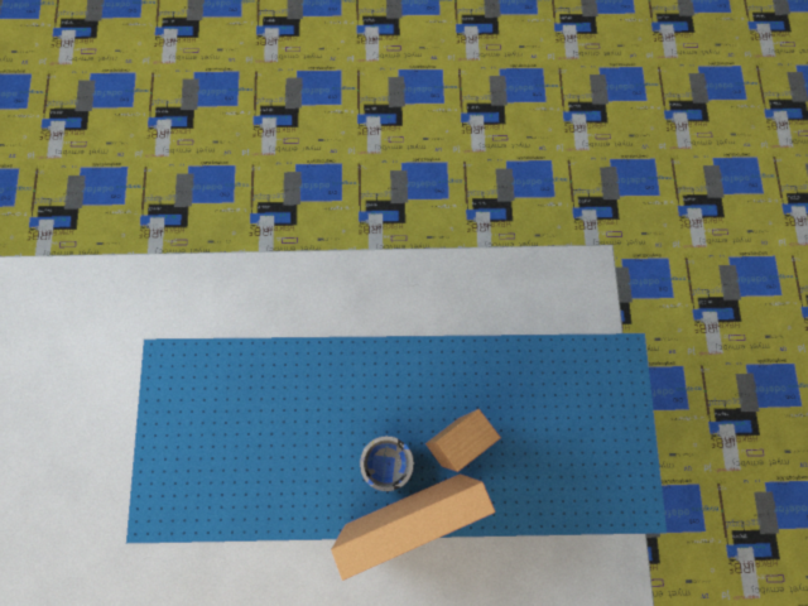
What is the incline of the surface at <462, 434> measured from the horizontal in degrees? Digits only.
0

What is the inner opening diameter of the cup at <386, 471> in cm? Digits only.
5

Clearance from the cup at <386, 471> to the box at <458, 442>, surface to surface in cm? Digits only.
2

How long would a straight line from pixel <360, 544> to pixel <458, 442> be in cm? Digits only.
13

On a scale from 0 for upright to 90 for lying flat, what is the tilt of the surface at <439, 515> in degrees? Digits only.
90

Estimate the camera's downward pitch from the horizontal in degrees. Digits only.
76

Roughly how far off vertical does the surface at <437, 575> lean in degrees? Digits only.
90

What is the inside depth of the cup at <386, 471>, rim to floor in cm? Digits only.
5

